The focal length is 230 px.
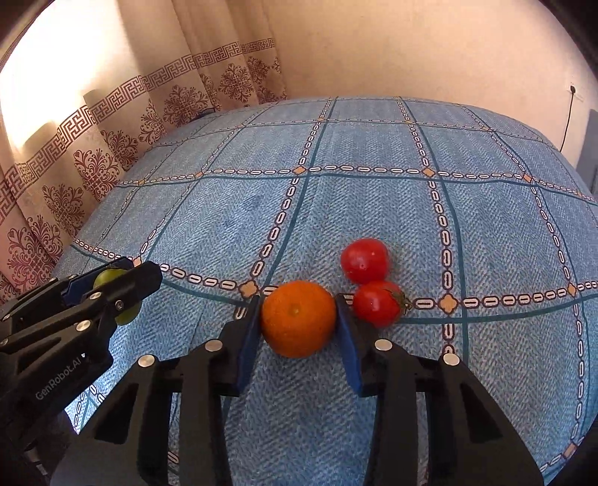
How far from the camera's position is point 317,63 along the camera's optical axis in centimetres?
77.4

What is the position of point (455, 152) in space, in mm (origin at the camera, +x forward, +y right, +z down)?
(195, 175, -103)

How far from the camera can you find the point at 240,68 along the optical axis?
54.9 cm

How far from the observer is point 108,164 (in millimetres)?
315

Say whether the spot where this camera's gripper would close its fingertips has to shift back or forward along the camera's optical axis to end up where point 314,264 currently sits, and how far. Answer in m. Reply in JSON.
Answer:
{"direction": "forward", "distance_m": 0.021}

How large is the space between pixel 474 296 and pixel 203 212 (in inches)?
9.10

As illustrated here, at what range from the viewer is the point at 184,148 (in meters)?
0.324

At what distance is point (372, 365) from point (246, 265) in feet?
0.368

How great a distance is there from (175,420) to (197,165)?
11.21 inches

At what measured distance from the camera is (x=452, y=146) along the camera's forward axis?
20.2 centimetres

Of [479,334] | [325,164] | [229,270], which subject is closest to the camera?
[479,334]

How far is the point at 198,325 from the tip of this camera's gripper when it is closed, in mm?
69

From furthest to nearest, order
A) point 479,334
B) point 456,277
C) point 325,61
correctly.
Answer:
point 325,61
point 456,277
point 479,334

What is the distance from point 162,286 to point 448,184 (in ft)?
0.849

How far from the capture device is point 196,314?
0.143 m

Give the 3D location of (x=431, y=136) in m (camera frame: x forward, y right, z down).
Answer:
(0.222, 0.165, -0.132)

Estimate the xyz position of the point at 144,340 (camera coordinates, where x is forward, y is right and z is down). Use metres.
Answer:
(0.133, -0.112, 0.070)

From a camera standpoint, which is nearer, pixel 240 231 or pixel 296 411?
pixel 296 411

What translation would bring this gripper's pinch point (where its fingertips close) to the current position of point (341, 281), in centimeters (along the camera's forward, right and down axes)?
(1.0, 2.7, -1.4)

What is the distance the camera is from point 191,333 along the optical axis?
0.438ft

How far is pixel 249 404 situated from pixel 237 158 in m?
0.251

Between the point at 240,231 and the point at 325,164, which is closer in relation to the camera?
the point at 240,231

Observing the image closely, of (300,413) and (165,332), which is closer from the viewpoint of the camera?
(300,413)

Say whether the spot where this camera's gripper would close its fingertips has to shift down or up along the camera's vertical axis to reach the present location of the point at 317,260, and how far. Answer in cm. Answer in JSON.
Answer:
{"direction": "up", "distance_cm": 2.6}

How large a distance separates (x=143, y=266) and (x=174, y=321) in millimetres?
51

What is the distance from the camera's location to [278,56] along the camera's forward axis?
2.561ft

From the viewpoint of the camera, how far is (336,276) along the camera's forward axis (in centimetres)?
14.2
